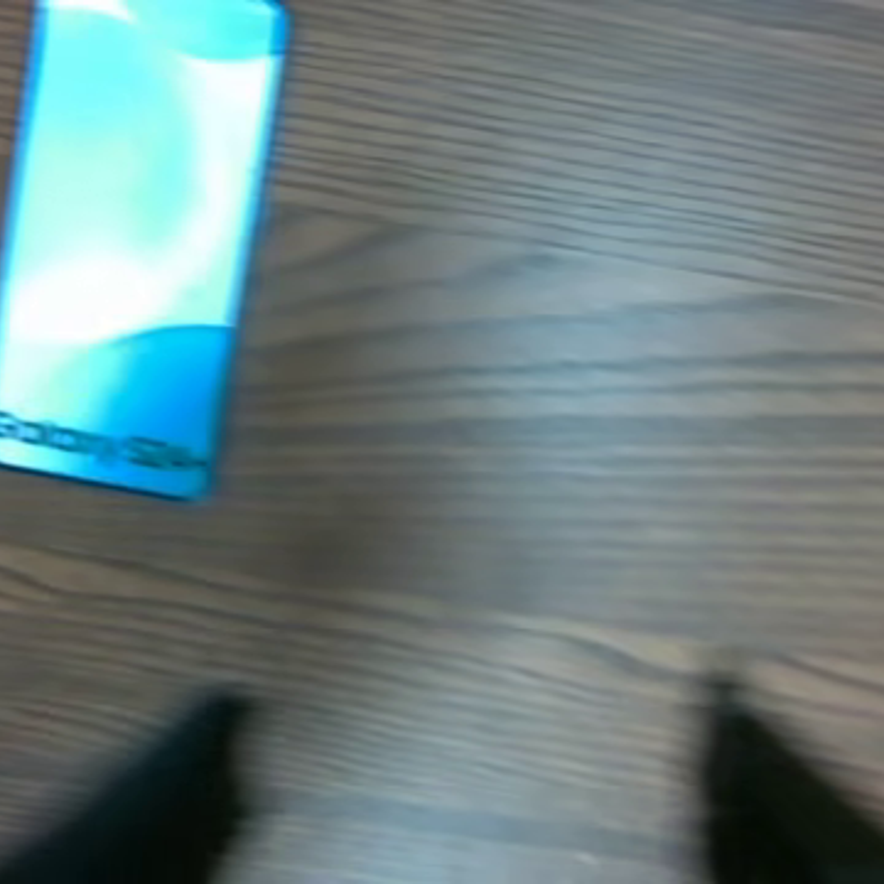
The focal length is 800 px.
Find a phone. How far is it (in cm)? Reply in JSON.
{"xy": [155, 72], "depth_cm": 23.9}
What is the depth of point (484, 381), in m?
0.262
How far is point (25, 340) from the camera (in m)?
0.247
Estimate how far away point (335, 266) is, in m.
0.256
